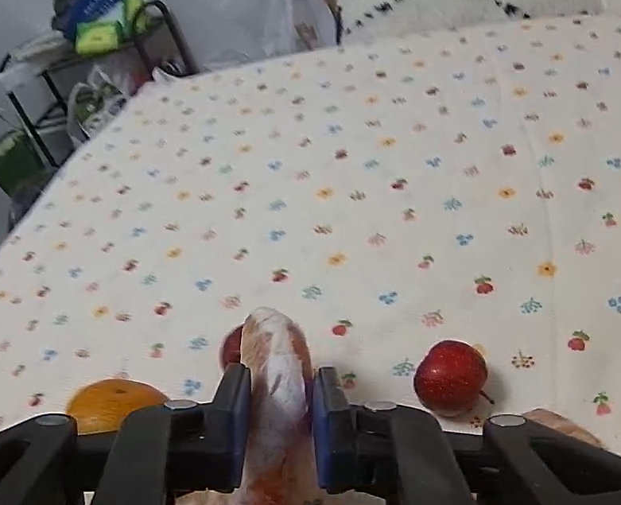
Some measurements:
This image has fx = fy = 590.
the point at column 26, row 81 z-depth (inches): 69
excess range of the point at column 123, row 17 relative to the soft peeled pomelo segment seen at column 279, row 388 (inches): 59
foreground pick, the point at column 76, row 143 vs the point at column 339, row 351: point at column 339, row 351
